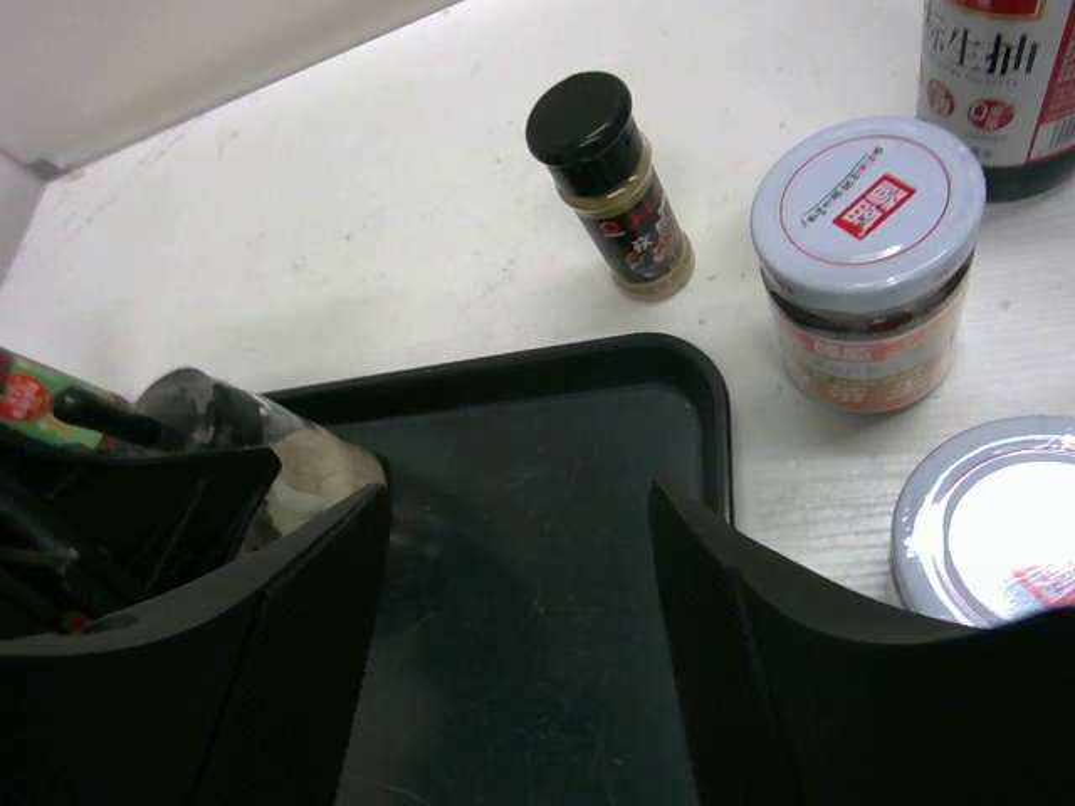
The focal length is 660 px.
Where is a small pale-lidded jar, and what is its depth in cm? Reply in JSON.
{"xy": [867, 210], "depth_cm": 18.6}
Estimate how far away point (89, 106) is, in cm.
66.2
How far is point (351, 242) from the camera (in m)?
0.436
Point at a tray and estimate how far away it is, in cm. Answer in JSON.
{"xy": [521, 687], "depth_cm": 27.3}
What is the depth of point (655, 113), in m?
0.364
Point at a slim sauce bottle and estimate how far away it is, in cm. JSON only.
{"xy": [998, 57], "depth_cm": 20.7}
